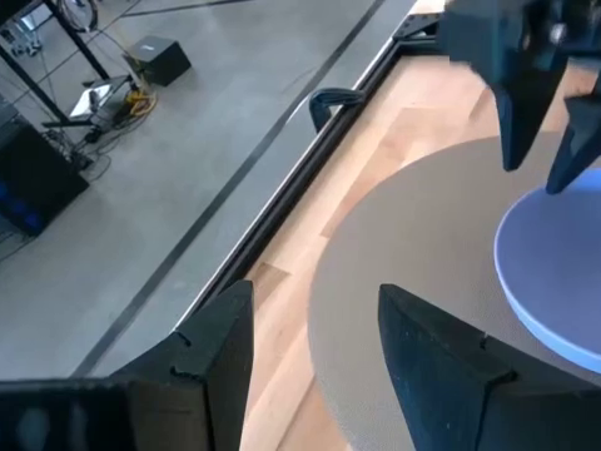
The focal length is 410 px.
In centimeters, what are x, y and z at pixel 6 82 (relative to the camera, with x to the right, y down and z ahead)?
(-223.4, -109.0, 296.2)

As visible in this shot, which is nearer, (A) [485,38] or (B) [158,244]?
(A) [485,38]

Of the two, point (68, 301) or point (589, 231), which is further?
point (68, 301)

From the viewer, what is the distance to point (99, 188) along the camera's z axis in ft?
7.94

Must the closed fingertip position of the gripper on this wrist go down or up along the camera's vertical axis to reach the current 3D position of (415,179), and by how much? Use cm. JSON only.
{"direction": "up", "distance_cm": 7.1}

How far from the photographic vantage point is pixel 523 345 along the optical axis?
0.31 m

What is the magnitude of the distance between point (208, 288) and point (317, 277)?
0.12m

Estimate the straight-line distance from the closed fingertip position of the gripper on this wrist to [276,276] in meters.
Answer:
0.33

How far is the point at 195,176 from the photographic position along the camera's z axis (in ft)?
7.08

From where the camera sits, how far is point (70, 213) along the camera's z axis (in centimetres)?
235.9

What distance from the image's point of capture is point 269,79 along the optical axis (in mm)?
2526

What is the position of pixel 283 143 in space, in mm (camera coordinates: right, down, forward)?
(-89, -417, 2067)

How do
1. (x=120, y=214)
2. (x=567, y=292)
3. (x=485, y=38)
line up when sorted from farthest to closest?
1. (x=120, y=214)
2. (x=567, y=292)
3. (x=485, y=38)

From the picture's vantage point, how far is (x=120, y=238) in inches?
80.38

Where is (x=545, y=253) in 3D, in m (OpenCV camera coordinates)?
(0.189, 0.022, 0.321)

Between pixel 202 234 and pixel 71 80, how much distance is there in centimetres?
249.3

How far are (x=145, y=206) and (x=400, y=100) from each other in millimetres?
1860

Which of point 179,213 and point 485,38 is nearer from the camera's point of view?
point 485,38

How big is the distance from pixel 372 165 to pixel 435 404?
1.434ft

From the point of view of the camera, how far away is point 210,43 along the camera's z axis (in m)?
3.21

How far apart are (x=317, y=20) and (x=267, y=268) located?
2.79 m

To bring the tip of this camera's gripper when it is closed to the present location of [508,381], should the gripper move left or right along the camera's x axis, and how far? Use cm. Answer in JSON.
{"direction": "right", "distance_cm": 2.5}

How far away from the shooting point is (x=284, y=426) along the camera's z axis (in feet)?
1.10

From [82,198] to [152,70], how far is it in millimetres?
1101

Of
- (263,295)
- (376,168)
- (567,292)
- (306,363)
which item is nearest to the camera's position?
(567,292)

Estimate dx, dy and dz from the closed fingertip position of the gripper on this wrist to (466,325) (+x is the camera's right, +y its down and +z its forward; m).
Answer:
(0.028, 0.000, -0.028)

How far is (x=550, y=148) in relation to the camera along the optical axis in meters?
0.42
